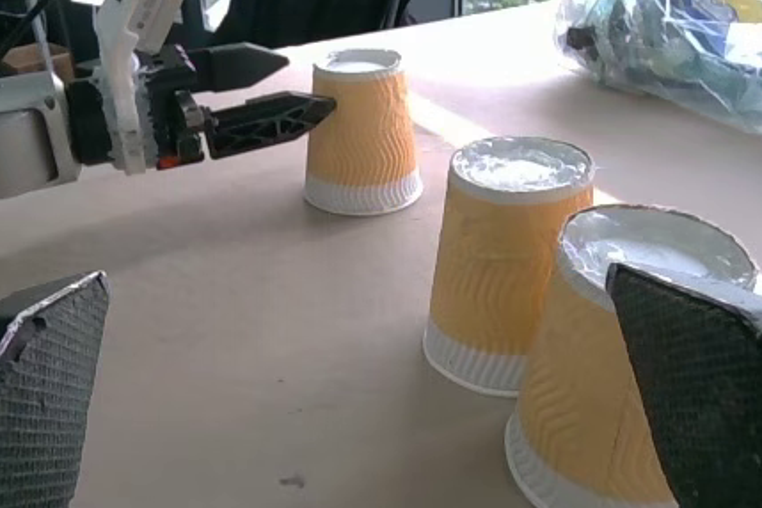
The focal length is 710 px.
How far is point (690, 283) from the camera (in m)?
0.09
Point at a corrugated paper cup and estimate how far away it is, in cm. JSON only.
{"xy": [363, 173], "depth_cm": 39.7}
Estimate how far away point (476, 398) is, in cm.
27.7
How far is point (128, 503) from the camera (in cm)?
25.1
